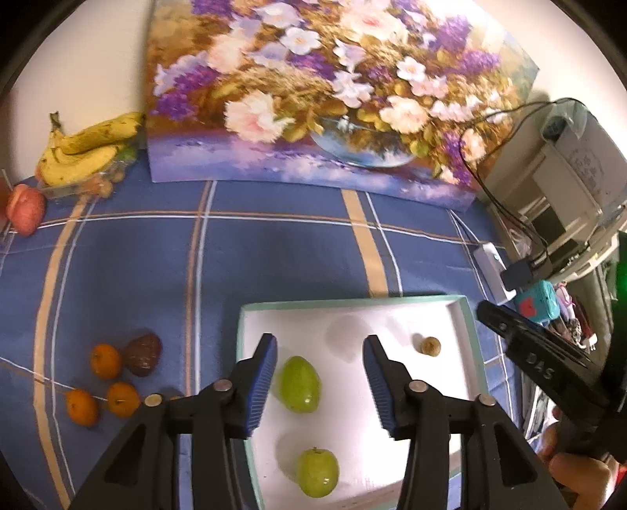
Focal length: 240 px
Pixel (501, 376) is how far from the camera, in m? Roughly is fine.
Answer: It's roughly 0.29 m from the lens.
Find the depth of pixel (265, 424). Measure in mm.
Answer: Approximately 192 mm.
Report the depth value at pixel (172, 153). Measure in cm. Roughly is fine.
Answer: The depth is 25 cm.
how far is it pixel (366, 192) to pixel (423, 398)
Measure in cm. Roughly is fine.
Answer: 36 cm or so.
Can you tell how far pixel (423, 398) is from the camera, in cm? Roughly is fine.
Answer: Approximately 6 cm.
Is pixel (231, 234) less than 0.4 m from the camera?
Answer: yes
